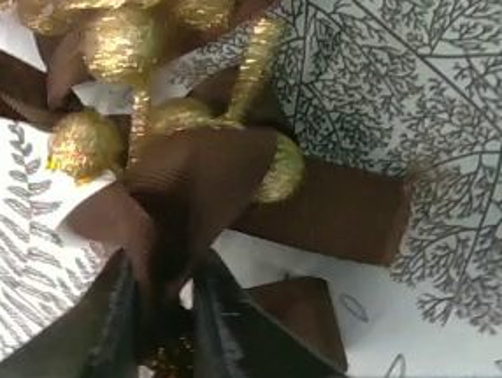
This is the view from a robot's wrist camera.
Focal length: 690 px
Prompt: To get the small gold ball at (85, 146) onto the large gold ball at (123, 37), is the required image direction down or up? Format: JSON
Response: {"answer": "up"}

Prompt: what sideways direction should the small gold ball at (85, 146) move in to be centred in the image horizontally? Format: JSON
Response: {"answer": "right"}

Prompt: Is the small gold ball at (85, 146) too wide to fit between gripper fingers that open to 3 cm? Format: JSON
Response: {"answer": false}

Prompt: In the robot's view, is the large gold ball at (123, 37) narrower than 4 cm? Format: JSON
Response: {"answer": true}

